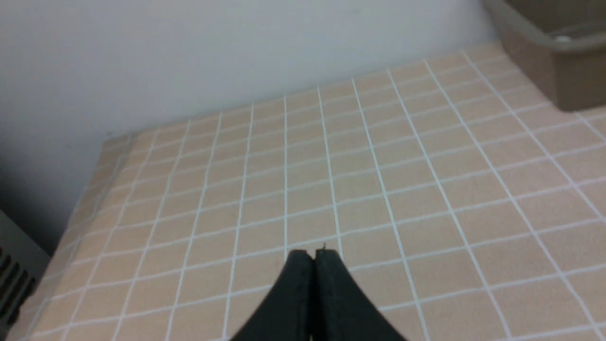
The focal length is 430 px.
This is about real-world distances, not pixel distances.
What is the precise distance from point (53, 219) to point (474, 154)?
0.701 metres

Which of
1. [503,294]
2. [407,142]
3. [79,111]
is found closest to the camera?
[503,294]

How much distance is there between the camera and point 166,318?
344 millimetres

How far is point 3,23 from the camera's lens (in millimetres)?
533

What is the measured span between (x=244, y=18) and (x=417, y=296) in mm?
399

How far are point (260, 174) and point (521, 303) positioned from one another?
28.1 cm

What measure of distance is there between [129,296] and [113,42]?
1.118ft

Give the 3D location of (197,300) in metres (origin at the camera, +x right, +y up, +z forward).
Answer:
(-0.088, -0.102, 0.352)

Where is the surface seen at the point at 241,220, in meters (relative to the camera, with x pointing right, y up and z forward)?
(-0.062, -0.043, 0.413)

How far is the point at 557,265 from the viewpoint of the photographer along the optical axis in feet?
0.943

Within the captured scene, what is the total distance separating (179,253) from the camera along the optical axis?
401 mm

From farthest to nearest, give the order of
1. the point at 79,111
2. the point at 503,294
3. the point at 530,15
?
1. the point at 79,111
2. the point at 530,15
3. the point at 503,294

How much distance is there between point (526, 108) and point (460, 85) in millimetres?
85

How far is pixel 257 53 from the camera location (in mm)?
567

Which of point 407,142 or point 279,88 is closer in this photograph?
point 407,142

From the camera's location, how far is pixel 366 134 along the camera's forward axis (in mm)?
468

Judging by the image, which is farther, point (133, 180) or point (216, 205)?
point (133, 180)

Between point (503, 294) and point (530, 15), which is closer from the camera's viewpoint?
point (503, 294)

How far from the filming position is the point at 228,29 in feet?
1.788

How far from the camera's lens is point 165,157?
0.551 metres

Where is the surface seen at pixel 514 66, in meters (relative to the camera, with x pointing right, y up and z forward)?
(0.239, 0.125, 0.491)

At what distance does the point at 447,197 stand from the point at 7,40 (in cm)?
56.6

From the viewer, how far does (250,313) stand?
32.6 cm
